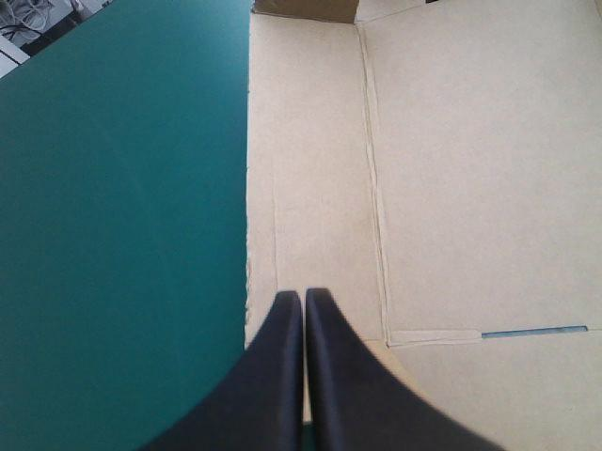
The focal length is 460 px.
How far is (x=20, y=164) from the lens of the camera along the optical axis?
0.503 meters

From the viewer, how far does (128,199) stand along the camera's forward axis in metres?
0.433

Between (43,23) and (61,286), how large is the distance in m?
1.621

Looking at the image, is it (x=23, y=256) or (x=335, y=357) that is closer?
(x=335, y=357)

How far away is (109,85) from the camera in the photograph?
503mm

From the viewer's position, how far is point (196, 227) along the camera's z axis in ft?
1.295

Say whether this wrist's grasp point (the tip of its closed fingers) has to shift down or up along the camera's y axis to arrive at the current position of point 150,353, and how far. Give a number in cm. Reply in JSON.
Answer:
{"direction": "down", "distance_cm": 8.7}

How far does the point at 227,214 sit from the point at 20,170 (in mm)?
264

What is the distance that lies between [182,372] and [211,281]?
0.229 feet

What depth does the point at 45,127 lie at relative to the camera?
1.682 ft

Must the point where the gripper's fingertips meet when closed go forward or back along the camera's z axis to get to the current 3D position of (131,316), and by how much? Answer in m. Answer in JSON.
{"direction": "forward", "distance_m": 0.264}

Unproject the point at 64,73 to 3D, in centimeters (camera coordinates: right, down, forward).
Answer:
(-26.6, -14.7, 53.8)

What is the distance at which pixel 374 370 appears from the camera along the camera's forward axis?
0.260 ft

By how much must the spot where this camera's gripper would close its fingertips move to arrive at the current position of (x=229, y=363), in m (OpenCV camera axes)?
(-0.051, 0.086, 0.220)

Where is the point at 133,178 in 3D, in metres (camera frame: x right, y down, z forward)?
(-0.155, -0.023, 0.441)

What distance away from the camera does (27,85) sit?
0.554m

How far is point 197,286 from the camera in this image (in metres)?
0.373

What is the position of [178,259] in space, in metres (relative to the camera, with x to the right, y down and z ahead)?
(-0.099, 0.048, 0.389)

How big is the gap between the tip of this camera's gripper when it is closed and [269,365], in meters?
0.039

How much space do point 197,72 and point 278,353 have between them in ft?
1.382

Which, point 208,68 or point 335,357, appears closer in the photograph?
point 335,357

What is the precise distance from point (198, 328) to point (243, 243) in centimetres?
7.3

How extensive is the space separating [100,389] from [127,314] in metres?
0.059

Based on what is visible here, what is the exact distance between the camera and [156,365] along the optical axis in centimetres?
35.9

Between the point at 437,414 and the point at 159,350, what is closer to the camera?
the point at 437,414
